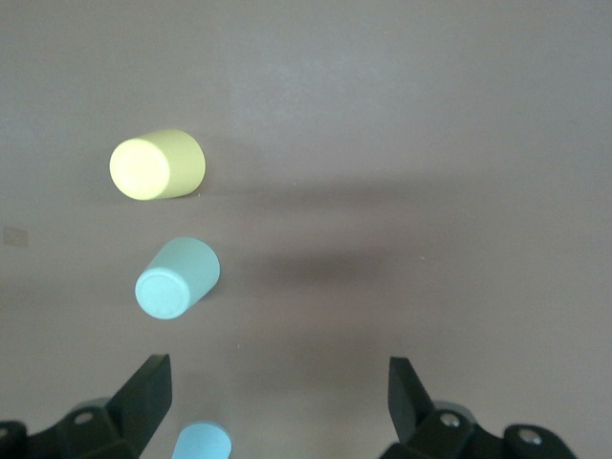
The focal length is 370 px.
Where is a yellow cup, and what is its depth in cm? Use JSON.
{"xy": [160, 164], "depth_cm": 33.3}
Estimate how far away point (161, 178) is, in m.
0.337
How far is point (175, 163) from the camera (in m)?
0.349
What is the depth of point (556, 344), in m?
0.457
